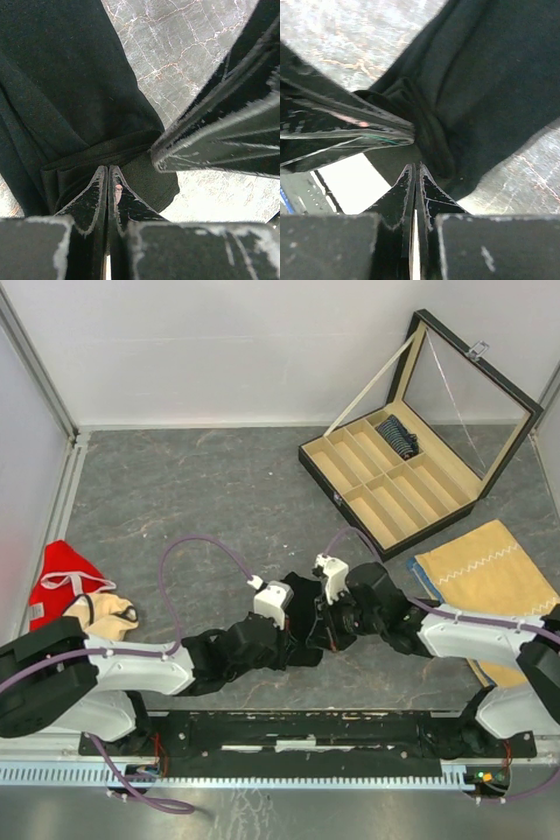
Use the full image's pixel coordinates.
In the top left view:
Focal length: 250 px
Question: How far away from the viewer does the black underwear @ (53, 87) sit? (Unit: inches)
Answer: Approximately 6.0 inches.

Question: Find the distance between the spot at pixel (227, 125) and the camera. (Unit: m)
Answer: Close to 0.100 meters.

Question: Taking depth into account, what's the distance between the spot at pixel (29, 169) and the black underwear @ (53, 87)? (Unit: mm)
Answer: About 52 millimeters.

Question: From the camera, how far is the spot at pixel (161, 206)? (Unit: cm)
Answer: The spot at pixel (161, 206) sits about 17.6 centimeters away.

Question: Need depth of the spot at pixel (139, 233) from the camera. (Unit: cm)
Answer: Somewhere near 3.3 centimeters.

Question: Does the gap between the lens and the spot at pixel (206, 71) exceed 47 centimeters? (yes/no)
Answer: No

